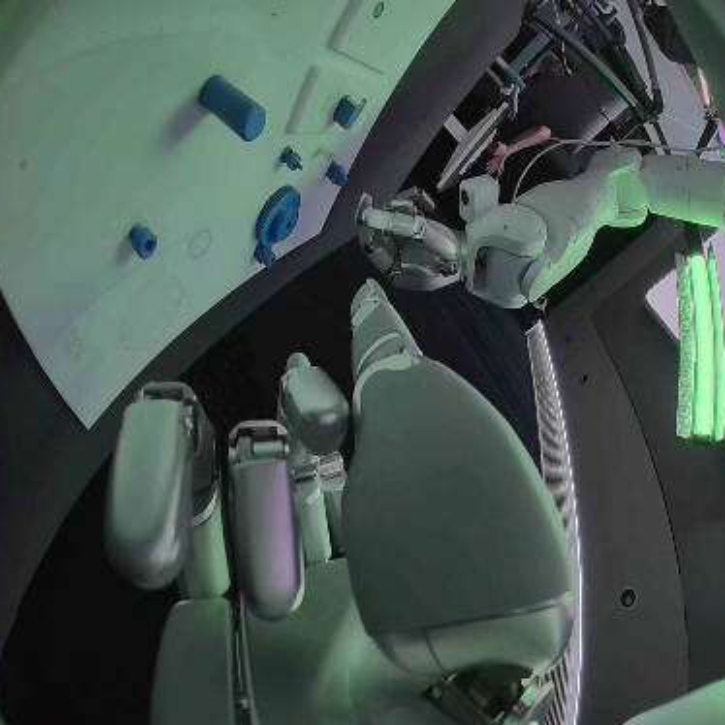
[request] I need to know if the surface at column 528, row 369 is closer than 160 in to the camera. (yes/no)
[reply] Yes
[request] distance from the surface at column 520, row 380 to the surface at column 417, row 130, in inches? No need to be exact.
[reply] They're about 82 in apart.
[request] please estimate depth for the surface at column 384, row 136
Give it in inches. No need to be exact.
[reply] 15 in, roughly.
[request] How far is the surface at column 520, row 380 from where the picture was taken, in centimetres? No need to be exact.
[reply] Its depth is about 203 cm.
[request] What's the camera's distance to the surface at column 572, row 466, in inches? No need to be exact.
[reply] 51 in or so.
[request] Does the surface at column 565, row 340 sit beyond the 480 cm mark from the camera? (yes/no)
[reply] No
